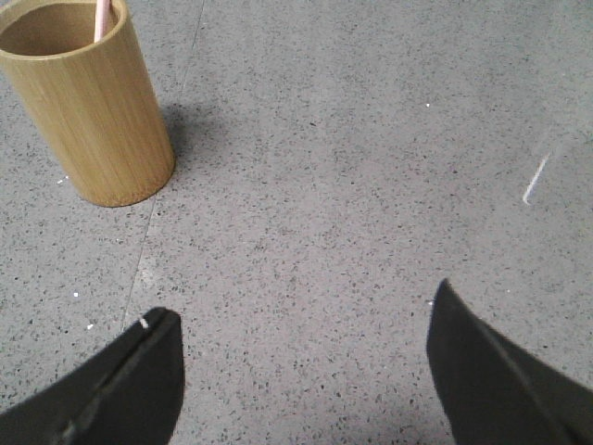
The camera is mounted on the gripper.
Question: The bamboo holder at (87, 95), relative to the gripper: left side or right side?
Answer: left

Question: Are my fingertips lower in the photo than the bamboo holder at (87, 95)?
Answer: Yes.

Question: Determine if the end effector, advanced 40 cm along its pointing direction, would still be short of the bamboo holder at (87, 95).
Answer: No.

